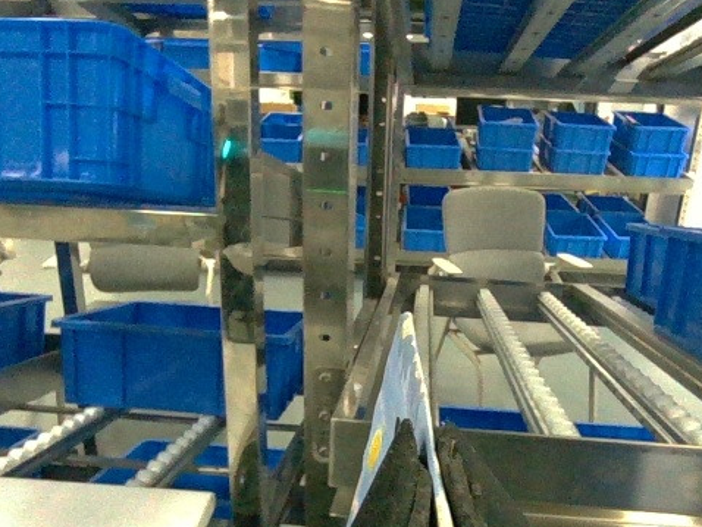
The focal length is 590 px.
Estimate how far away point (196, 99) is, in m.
0.759
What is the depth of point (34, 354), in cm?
142.0
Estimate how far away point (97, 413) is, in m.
1.132
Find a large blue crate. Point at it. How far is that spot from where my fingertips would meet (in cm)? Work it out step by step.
Where the fingertips would meet: pixel (430, 432), depth ≈ 10.1 cm
Large blue crate: pixel (41, 112), depth ≈ 57.7 cm
Ahead = object depth - fingertip depth = 57.7 - 10.1 = 47.6 cm
Right of the fingertips ≈ -34.0 cm
Down from the fingertips ≈ -20.7 cm
Straight-line distance = sqrt(ahead^2 + right^2 + down^2) = sqrt(47.6^2 + (-34.0)^2 + (-20.7)^2) = 62.1 cm
